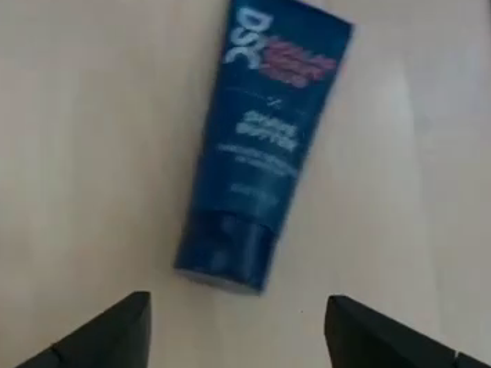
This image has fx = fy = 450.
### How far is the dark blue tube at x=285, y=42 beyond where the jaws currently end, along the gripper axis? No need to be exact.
Roughly 6 cm ahead of the tips.

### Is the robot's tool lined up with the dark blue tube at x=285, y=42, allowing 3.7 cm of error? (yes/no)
No

